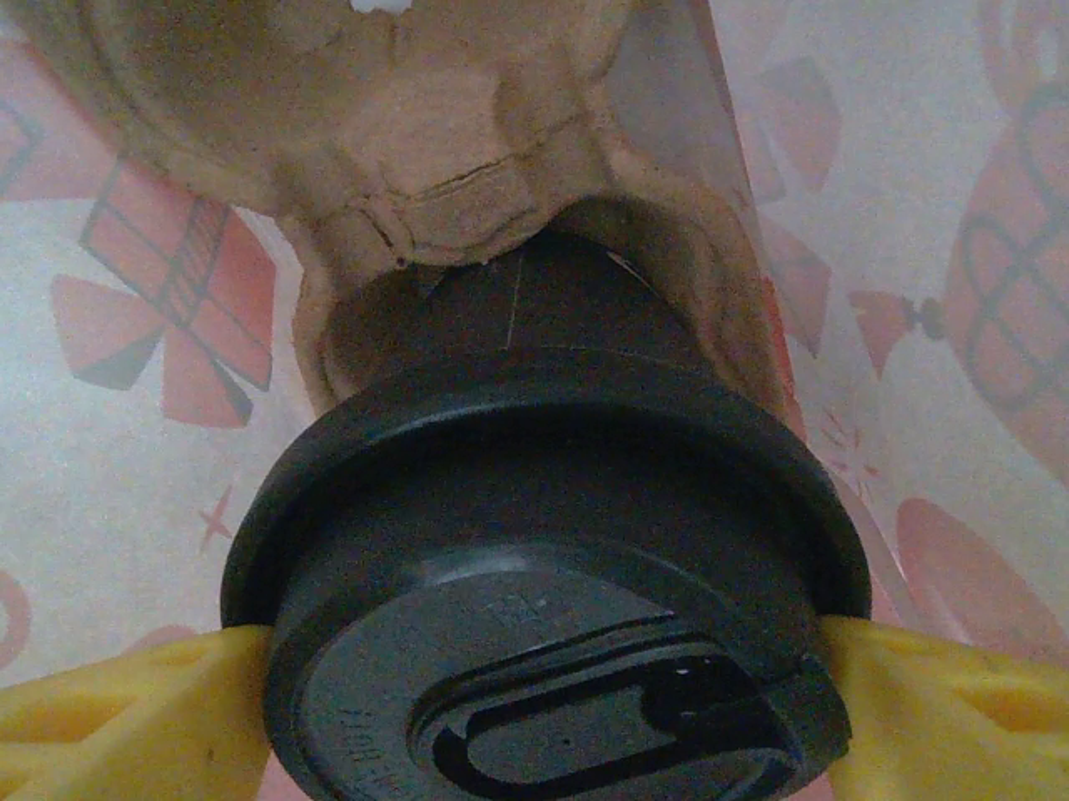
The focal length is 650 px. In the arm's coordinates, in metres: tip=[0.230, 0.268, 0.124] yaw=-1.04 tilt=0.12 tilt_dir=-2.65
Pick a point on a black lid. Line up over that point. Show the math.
Black lid: at (552, 619)
Spot straight below the gripper: (544, 647)
Gap right in the picture ≈ 0.001 m
Gap up in the picture ≈ 0.021 m
Picture right, in the arm's axes = (cos(yaw), sin(yaw)) = (cos(-1.04), sin(-1.04)) = (0.506, -0.862)
Picture up, in the arm's axes = (-sin(yaw), cos(yaw)) = (0.862, 0.506)
Move = gap right * picture right + gap up * picture up = 0.001 * (0.506, -0.862) + 0.021 * (0.862, 0.506) = (0.019, 0.010) m
Target = tip + move = (0.230, 0.268) + (0.019, 0.010) = (0.249, 0.278) m
Distance to move = sqrt(0.019^2 + 0.010^2) = 0.021 m
Lined up to begin with (within 0.02 m)? 0.021 >= 0.02, so no
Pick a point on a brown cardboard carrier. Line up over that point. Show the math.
Brown cardboard carrier: at (420, 151)
Spot straight below the gripper: (544, 647)
Gap right in the picture ≈ -0.022 m
Gap up in the picture ≈ 0.056 m
Picture right, in the arm's axes = (cos(yaw), sin(yaw)) = (cos(-1.04), sin(-1.04)) = (0.506, -0.862)
Picture up, in the arm's axes = (-sin(yaw), cos(yaw)) = (0.862, 0.506)
Move = gap right * picture right + gap up * picture up = -0.022 * (0.506, -0.862) + 0.056 * (0.862, 0.506) = (0.037, 0.047) m
Target = tip + move = (0.230, 0.268) + (0.037, 0.047) = (0.267, 0.315) m
Distance to move = sqrt(0.037^2 + 0.047^2) = 0.060 m
Lined up to begin with (within 0.02 m)? 0.060 >= 0.02, so no
